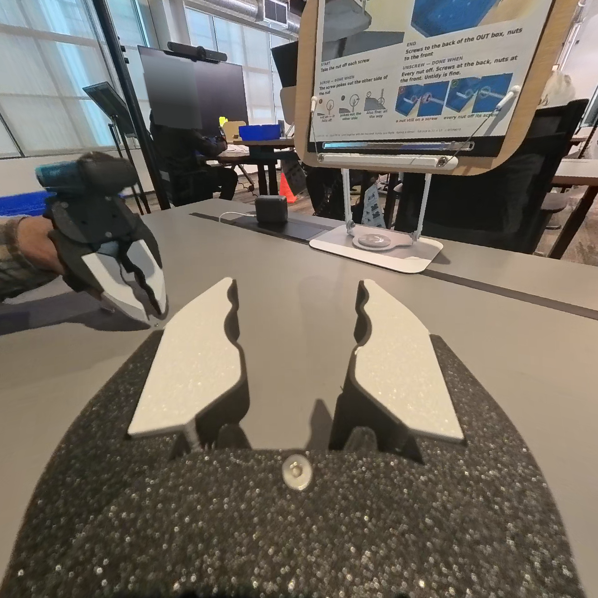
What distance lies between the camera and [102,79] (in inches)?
153.56

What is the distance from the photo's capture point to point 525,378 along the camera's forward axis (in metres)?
0.233

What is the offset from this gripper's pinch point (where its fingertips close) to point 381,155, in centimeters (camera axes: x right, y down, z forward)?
(12.7, -21.1, 24.2)

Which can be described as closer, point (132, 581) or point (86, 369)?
point (132, 581)

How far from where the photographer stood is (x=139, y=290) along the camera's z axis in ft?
1.266

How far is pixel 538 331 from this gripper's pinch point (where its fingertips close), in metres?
0.308

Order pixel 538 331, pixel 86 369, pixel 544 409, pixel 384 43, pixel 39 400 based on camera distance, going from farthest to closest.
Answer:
pixel 384 43 > pixel 538 331 > pixel 86 369 > pixel 39 400 > pixel 544 409

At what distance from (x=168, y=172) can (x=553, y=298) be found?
2625 mm

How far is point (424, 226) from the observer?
1.075 metres

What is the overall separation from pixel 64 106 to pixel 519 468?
5805 millimetres

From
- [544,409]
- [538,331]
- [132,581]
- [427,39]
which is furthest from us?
[427,39]

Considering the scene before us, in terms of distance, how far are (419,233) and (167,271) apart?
46.1cm

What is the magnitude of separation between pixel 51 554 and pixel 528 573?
0.252 ft

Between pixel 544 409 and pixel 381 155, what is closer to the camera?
pixel 544 409

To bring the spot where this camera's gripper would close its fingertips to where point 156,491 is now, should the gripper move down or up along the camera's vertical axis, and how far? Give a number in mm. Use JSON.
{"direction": "down", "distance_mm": 45}

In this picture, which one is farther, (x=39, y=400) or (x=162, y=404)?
(x=39, y=400)

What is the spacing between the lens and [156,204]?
13.771 ft

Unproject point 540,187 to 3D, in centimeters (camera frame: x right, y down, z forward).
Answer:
(77.8, -36.1, 80.8)

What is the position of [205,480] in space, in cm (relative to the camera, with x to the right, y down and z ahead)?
(-1.8, 3.4, 4.7)

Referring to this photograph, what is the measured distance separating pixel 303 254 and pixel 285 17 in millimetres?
6841

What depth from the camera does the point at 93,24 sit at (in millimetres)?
3643

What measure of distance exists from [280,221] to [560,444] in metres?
0.593

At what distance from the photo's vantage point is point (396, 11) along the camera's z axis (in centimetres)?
32.1

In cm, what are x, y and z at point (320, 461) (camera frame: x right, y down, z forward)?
(0.4, 3.3, 5.1)

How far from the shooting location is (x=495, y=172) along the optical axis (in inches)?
32.79

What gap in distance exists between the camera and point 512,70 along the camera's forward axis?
28.1 centimetres

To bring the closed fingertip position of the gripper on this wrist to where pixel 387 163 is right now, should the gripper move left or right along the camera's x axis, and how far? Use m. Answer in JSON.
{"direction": "right", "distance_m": 0.134}
